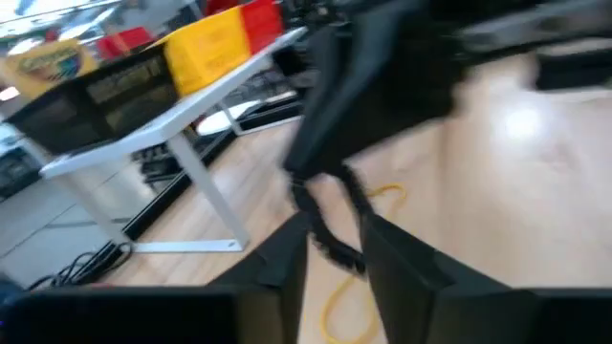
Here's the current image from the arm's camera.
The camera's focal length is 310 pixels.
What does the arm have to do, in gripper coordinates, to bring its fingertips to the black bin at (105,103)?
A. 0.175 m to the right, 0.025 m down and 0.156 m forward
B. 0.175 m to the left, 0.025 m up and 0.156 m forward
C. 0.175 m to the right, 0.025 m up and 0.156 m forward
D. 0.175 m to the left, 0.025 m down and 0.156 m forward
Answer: B
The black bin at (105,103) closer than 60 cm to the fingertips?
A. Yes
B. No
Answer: A
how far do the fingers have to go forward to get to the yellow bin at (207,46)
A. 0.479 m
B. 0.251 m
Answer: B
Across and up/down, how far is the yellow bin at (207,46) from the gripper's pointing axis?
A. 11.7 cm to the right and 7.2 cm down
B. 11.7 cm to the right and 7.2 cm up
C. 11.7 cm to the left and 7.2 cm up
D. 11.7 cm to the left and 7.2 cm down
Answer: C
